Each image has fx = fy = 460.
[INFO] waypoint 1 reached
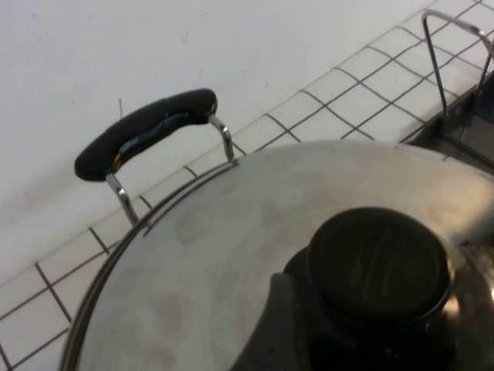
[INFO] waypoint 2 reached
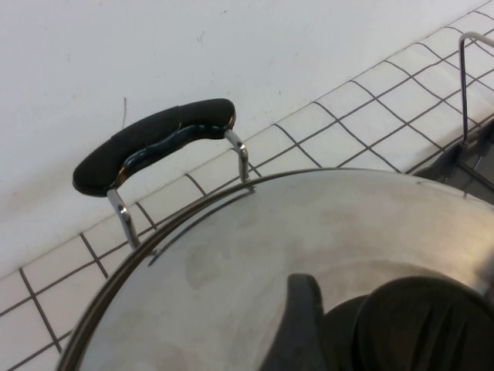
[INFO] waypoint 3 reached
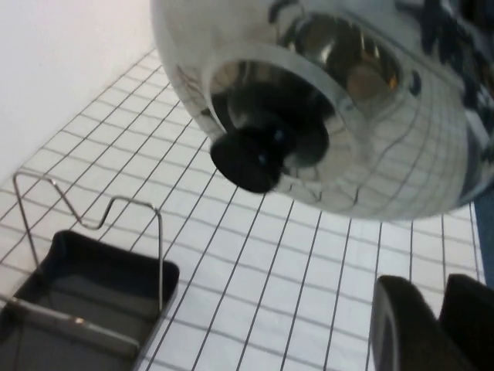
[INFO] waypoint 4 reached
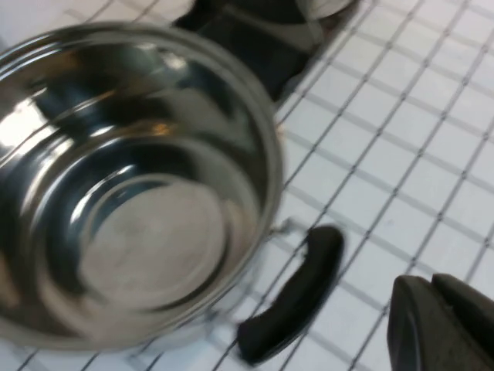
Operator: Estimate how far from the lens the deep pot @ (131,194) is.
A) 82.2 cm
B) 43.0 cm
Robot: B)
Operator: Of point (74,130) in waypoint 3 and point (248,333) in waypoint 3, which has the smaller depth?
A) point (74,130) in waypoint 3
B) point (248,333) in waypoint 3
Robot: B)
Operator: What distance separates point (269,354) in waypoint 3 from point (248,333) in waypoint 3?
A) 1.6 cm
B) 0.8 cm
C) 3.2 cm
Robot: C)
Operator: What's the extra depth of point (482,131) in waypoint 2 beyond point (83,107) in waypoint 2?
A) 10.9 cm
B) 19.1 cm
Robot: A)
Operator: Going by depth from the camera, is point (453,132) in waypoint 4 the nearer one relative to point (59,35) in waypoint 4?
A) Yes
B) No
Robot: B)
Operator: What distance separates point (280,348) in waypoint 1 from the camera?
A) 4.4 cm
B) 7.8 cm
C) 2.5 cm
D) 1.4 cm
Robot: B)
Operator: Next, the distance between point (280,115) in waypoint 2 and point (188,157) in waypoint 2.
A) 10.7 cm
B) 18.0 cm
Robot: A)
